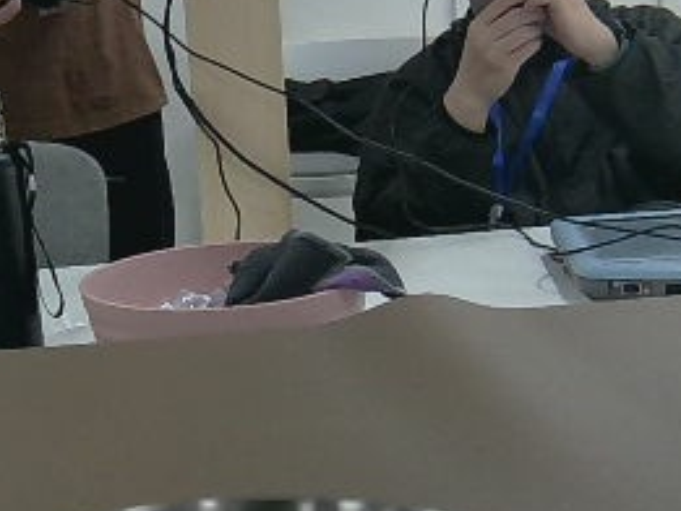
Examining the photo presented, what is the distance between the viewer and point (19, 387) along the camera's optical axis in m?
0.571

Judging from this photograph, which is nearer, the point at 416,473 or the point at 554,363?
the point at 416,473

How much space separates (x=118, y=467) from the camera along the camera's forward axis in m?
0.467

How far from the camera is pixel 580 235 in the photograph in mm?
1202

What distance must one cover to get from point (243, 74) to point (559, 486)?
2.760 feet

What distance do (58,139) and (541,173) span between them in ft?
2.032

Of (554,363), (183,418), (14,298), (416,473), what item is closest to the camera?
(416,473)

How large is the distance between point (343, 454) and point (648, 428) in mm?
120

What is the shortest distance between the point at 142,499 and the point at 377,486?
0.282 feet

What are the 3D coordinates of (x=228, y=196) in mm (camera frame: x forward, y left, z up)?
(1231, 113, 60)

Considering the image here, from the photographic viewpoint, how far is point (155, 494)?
440mm

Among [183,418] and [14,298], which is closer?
[183,418]

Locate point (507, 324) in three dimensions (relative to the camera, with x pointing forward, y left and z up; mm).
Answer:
(637, -85, -36)

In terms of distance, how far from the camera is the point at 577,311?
65.6cm

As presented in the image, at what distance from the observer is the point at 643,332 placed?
616mm

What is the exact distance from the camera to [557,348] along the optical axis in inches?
23.50

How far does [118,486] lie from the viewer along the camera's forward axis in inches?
17.71

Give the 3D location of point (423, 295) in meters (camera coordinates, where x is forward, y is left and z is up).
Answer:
(0.664, -0.044, -0.022)

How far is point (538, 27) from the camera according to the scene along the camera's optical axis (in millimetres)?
1431

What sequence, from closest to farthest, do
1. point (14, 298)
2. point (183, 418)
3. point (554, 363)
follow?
point (183, 418)
point (554, 363)
point (14, 298)

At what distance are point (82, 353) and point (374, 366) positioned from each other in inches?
6.13

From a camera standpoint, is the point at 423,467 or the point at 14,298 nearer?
the point at 423,467

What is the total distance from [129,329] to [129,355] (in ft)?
0.423
